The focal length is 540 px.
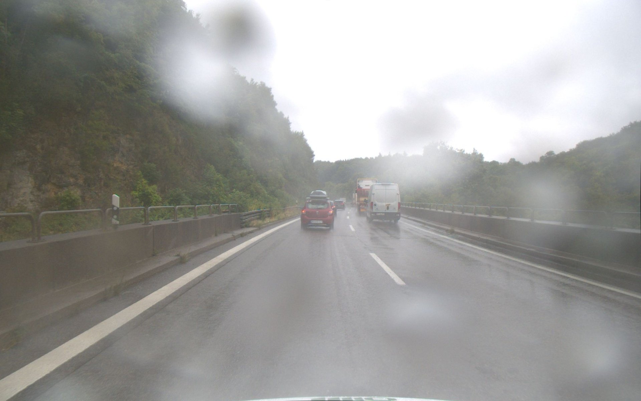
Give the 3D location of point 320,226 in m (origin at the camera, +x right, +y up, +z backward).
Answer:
(-0.26, -1.36, -26.73)

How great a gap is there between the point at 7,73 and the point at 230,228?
12886mm

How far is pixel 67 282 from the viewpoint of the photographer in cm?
812

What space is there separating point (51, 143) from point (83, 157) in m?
2.09

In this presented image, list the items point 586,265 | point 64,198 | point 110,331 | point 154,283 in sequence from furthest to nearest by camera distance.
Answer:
point 64,198 > point 586,265 > point 154,283 > point 110,331

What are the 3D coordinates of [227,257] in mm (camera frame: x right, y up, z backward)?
(-2596, -1501, -14220)

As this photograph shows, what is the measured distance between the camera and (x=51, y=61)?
24.7m

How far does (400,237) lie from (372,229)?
184 cm

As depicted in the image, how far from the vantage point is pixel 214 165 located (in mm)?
43161

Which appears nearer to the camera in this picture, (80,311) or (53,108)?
(80,311)

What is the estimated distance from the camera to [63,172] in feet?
84.5

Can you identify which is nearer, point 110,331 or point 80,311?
point 110,331

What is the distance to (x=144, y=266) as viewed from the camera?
10.5 meters

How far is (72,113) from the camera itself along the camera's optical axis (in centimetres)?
2762

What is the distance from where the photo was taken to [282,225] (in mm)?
31485

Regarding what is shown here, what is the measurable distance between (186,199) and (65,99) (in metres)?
8.88

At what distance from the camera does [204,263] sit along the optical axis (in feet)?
41.7

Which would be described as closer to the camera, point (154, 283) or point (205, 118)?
point (154, 283)

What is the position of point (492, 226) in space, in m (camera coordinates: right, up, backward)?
(6.89, -1.15, -22.22)

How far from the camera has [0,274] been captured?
6.49m

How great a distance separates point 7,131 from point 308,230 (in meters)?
13.7

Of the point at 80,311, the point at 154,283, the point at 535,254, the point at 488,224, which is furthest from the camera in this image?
the point at 488,224

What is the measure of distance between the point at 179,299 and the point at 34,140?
21.0 meters
